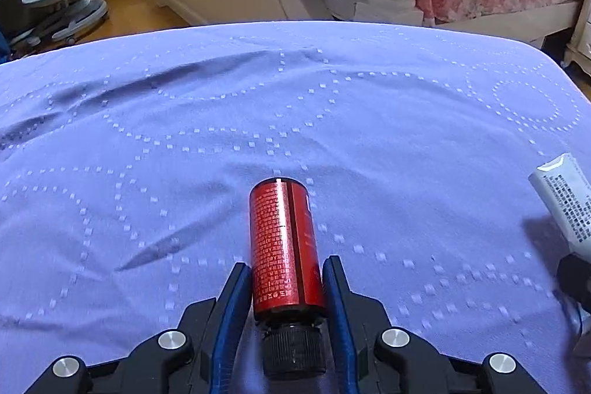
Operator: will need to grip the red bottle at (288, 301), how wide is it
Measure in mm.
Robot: 21 mm
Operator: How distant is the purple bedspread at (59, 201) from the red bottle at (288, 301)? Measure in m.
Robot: 0.142 m
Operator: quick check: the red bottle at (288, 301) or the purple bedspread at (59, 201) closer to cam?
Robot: the red bottle
